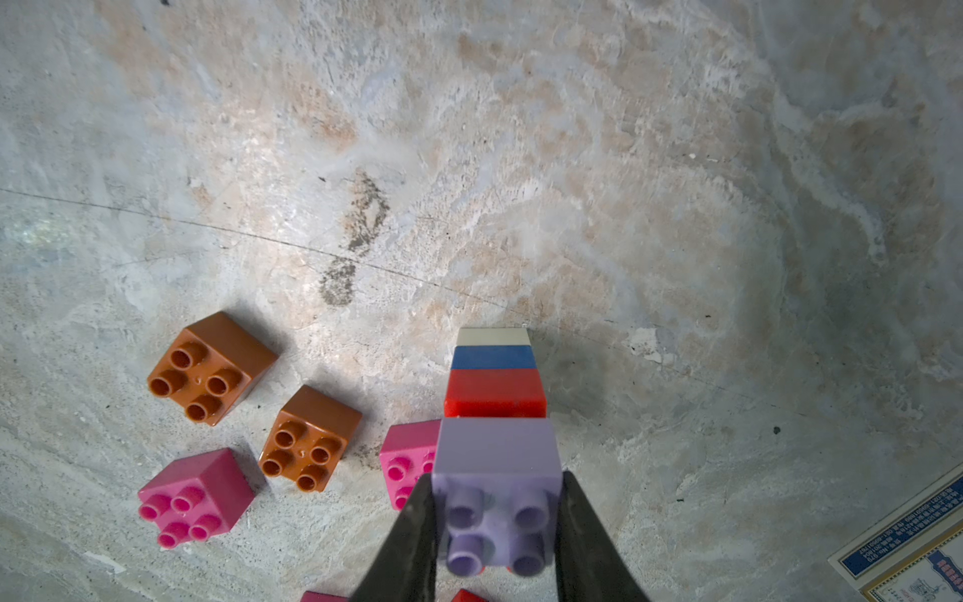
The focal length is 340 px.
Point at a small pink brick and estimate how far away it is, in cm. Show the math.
Pixel: (198, 494)
Edges: (174, 461), (212, 536)
Size in the image = √((212 - 174)² + (536 - 461)²) = 84 px
True size ≈ 4.0 cm
Depth = focal length · true size / size in the image = 340 · 4.0 / 84 = 16.2 cm
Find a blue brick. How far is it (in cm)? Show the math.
Pixel: (486, 356)
Edges: (453, 357), (533, 357)
Size in the image = 533 - 453 = 80 px
True size ≈ 3.1 cm
Depth = focal length · true size / size in the image = 340 · 3.1 / 80 = 13.2 cm
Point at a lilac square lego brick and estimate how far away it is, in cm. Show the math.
Pixel: (496, 477)
Edges: (435, 497), (558, 497)
Size in the image = 558 - 435 = 123 px
True size ≈ 3.0 cm
Depth = focal length · true size / size in the image = 340 · 3.0 / 123 = 8.3 cm
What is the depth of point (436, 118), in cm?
13.1
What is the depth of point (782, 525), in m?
0.194
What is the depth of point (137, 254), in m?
0.144
